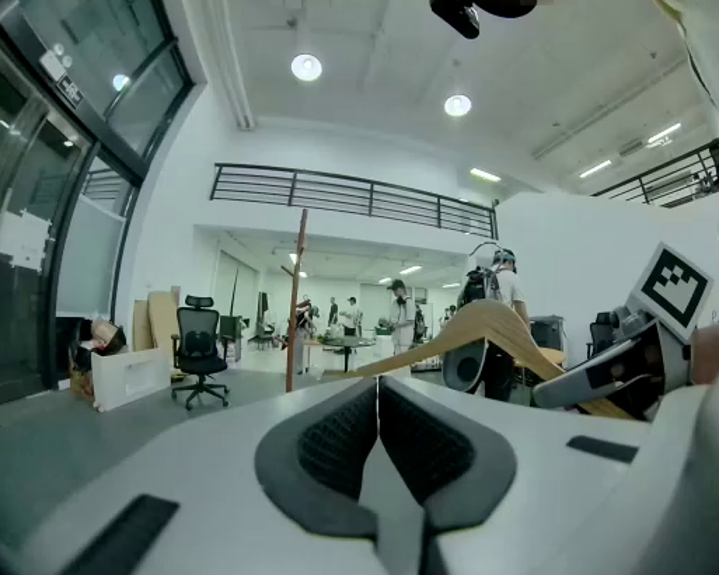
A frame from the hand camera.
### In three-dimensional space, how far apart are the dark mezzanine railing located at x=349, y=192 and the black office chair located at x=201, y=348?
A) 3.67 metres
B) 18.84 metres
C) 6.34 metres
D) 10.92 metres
A) 3.67 metres

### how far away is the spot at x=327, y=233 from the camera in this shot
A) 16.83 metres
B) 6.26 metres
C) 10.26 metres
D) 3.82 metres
D) 3.82 metres

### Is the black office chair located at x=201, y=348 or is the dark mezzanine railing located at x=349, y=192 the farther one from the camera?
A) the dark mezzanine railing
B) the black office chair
A) the dark mezzanine railing

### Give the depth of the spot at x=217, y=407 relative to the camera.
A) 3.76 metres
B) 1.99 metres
B) 1.99 metres

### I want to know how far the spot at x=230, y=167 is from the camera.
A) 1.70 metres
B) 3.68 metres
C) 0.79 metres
B) 3.68 metres

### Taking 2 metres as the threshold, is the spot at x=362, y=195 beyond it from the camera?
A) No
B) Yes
B) Yes

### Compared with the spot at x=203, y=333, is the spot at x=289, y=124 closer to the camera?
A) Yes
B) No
B) No

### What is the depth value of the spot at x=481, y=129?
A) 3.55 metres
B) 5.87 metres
A) 3.55 metres

